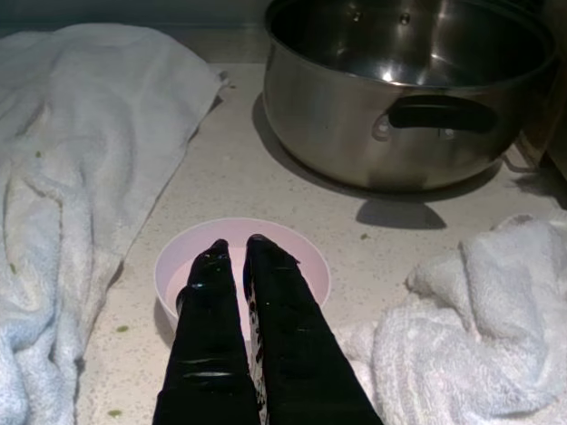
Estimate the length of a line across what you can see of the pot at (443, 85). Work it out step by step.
True span ≈ 22.8 cm
Opposite edges: (264, 80), (544, 89)
Span in the image = sqrt((544 - 264)^2 + (89 - 80)^2) = 280 px
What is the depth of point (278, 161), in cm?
56.4
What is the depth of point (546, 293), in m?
0.390
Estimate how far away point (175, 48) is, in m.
0.651
